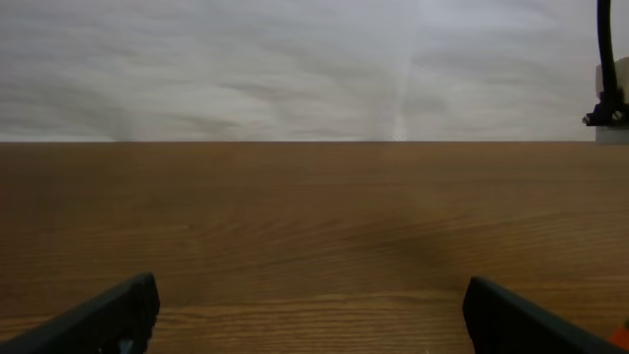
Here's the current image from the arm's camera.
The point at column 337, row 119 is 48 millimeters above the tabletop.
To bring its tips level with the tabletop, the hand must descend 176 millimeters.
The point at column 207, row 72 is 134 millimeters above the tabletop.
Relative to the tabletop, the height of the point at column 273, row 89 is 105 millimeters.
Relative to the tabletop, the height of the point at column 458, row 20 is 234 millimeters.
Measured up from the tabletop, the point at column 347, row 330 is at 0 millimeters.
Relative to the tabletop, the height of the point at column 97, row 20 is 212 millimeters.
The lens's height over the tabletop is 254 millimeters.
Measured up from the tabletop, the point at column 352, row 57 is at 166 millimeters.
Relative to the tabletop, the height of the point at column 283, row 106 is 72 millimeters.
